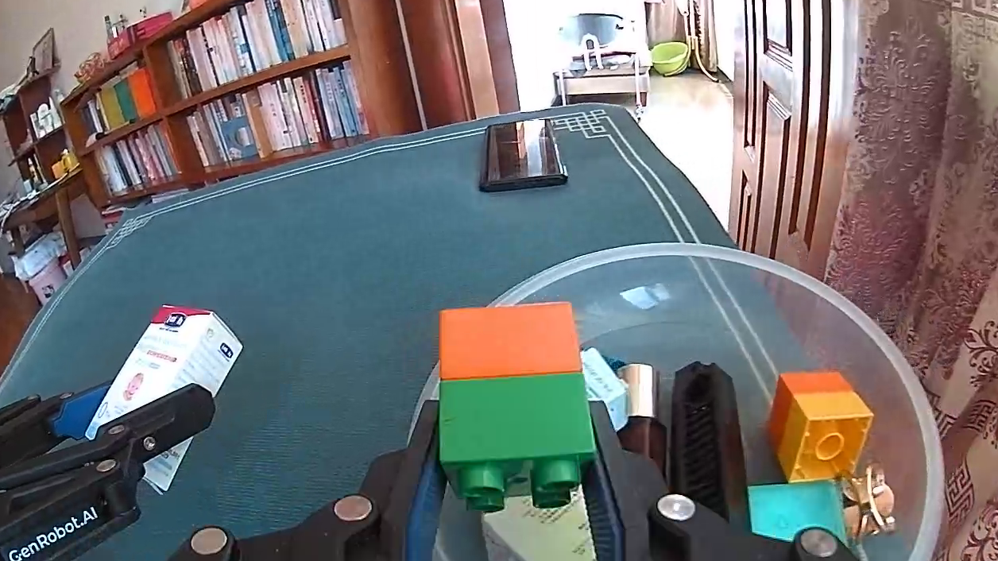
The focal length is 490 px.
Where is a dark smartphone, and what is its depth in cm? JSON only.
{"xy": [523, 158], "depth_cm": 45.4}
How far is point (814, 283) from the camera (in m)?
0.219
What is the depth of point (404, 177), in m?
0.485
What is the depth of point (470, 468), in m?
0.093
